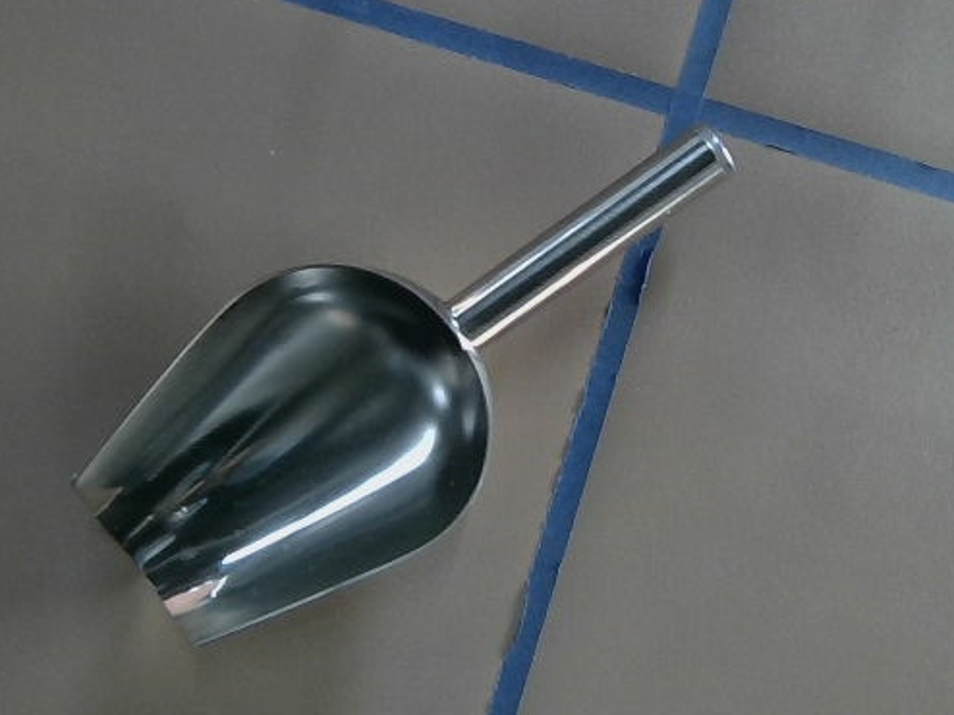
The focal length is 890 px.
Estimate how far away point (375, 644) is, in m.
0.32
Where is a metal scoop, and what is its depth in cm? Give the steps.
Location: (308, 445)
Opposite edges: (141, 565), (712, 131)
Size in the image = sqrt((712 - 141)**2 + (565 - 131)**2) = 717 px
Physical size ~ 23.3 cm
Distance = focal length * physical size / size in the image = 890 * 23.3 / 717 = 28.9 cm
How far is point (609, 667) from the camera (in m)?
0.32
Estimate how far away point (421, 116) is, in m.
0.31
